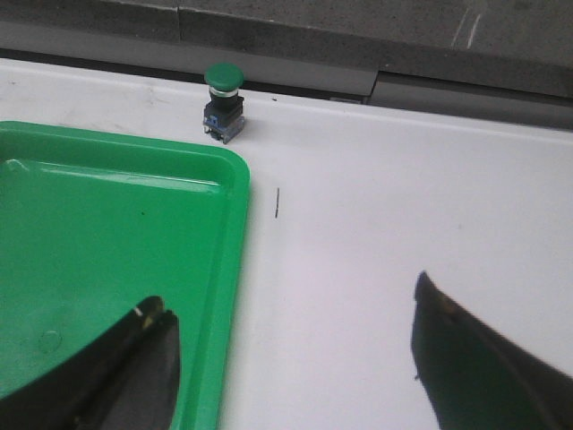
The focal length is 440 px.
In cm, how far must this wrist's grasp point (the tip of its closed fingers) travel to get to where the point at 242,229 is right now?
26.7

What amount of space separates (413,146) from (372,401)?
29.3 cm

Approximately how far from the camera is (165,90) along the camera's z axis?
1.692ft

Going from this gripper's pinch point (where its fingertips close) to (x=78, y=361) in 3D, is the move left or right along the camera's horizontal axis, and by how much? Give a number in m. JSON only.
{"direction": "left", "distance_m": 0.040}

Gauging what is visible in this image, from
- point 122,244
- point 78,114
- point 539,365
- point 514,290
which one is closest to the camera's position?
point 539,365

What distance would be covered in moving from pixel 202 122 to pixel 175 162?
8.5 cm

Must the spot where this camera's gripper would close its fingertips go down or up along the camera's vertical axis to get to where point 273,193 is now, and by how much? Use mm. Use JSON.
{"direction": "up", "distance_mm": 43}

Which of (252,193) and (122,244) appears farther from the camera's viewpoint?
(252,193)

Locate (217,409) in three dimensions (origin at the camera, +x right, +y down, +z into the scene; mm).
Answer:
(-44, 135, 291)

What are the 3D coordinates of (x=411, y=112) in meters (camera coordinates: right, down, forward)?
(0.159, -0.114, 0.550)

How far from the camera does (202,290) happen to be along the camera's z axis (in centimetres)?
36.9

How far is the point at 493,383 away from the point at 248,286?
1.031ft

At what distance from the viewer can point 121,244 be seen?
38.6cm

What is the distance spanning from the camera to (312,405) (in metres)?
0.328

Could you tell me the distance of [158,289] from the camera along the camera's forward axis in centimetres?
36.5

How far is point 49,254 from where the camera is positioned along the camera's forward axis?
0.372m

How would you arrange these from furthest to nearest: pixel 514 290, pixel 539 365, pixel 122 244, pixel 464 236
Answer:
pixel 464 236 → pixel 514 290 → pixel 122 244 → pixel 539 365

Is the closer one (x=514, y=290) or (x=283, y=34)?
(x=514, y=290)

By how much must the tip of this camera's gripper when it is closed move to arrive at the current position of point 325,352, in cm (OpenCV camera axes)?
(3.0, 8.6, 23.7)

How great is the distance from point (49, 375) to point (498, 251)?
0.440m

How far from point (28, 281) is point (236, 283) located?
0.167m

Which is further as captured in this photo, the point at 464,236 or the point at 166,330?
the point at 464,236

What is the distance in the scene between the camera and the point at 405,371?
354mm

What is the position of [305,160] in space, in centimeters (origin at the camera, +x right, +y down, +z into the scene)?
(2.4, -4.7, 47.8)

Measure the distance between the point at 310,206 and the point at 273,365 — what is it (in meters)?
0.161

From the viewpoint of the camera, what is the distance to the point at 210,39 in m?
0.477

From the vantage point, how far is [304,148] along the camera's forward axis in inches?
19.30
